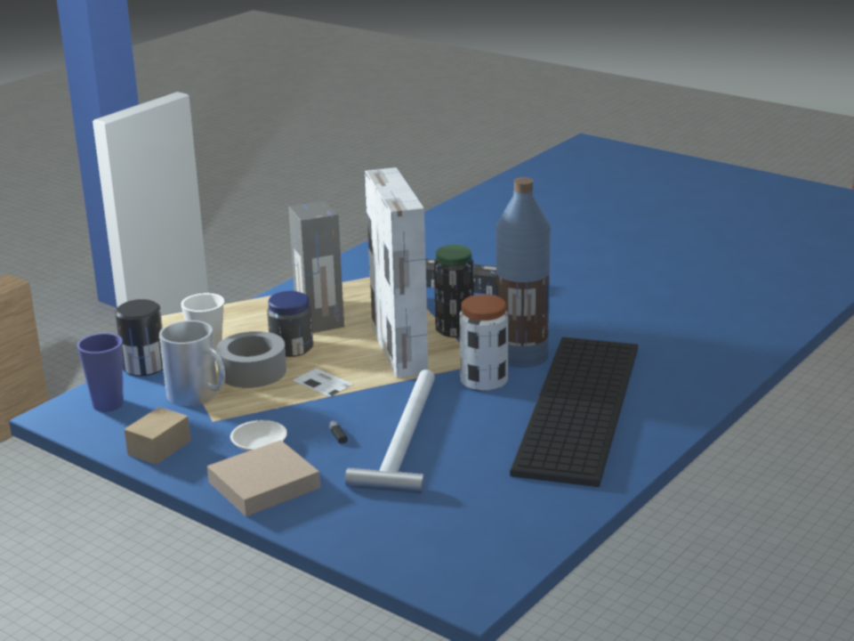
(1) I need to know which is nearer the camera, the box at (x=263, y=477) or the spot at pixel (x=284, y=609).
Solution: box at (x=263, y=477)
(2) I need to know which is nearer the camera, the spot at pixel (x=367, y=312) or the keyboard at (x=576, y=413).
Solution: keyboard at (x=576, y=413)
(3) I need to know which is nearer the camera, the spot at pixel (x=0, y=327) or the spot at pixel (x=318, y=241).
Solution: spot at pixel (x=318, y=241)
